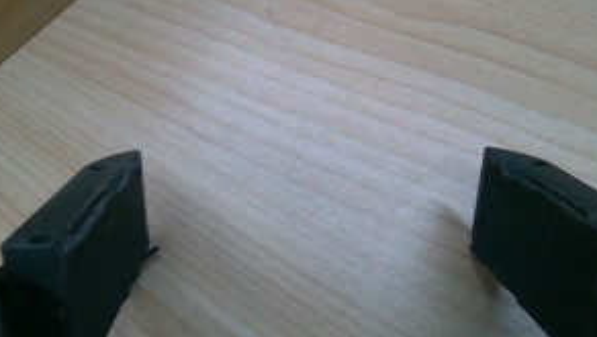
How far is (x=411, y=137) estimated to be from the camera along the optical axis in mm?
117

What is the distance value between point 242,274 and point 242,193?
0.064 feet

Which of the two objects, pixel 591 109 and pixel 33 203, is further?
pixel 591 109

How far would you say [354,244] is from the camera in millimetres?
104

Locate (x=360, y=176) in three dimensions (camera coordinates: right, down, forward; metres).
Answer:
(0.015, 0.002, 0.112)

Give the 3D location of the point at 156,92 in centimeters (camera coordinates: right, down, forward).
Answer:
(-3.9, -2.1, 12.0)

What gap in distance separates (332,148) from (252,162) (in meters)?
0.021

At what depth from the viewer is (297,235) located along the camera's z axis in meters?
0.104

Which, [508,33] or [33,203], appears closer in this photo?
[33,203]

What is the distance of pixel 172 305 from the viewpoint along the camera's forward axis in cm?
9.6

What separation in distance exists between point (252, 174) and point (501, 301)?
6.2 cm

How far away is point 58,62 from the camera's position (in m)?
0.123

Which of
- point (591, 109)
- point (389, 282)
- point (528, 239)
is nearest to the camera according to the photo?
point (528, 239)

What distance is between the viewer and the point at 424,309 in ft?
0.323

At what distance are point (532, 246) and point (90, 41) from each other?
12.4 centimetres

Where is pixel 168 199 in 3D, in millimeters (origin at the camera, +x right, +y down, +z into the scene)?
(-31, 7, 106)

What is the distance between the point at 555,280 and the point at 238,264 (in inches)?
2.38

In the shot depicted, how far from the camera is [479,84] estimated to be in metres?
0.126

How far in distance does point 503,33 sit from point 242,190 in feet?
0.303

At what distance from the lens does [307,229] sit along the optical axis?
10.5 cm

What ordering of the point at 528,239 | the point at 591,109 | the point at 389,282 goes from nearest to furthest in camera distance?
the point at 528,239 < the point at 389,282 < the point at 591,109

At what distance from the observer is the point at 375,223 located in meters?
0.106

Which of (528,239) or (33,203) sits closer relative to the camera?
(528,239)
